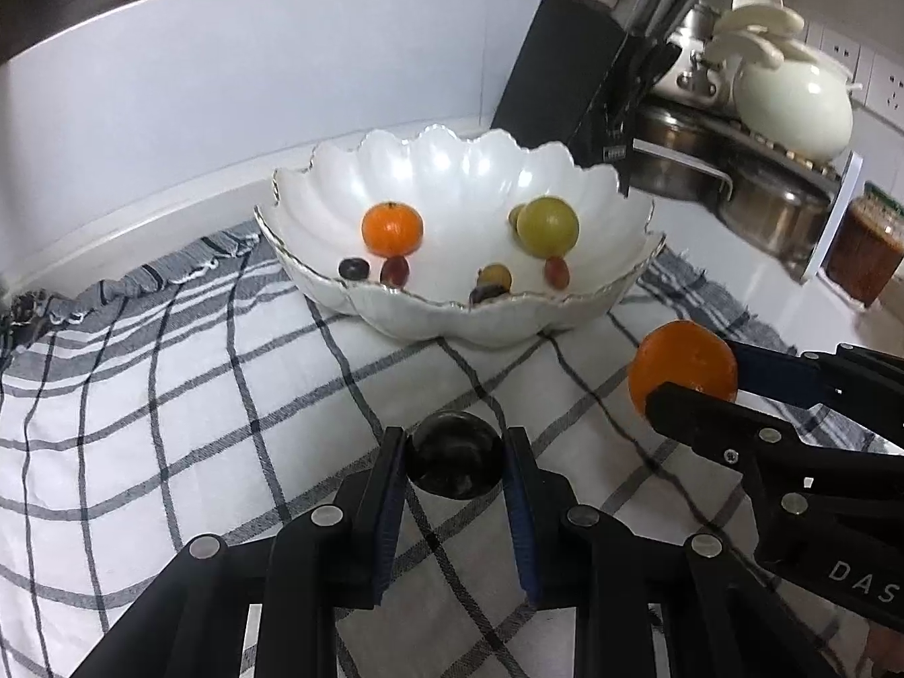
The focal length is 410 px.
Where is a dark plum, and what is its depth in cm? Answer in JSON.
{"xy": [454, 455], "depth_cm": 11.0}
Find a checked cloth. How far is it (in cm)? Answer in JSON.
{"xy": [190, 415], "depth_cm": 20.3}
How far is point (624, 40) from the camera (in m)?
0.261
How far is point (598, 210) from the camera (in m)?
0.322
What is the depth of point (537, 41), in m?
0.329
